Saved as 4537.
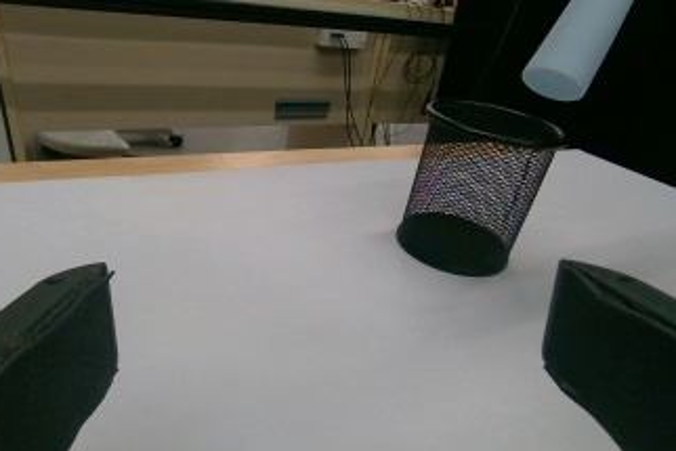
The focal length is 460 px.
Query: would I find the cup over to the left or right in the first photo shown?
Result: right
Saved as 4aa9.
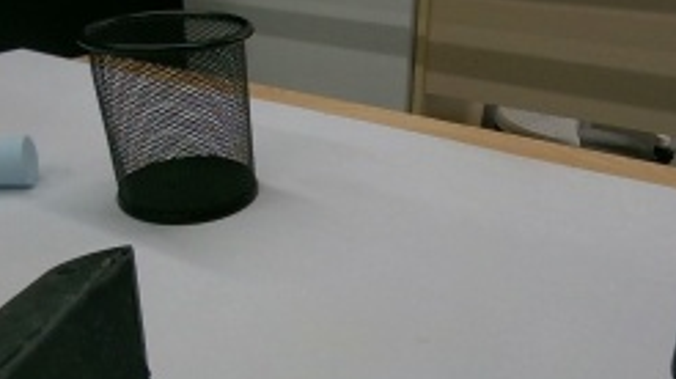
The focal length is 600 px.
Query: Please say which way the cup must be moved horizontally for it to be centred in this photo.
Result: right
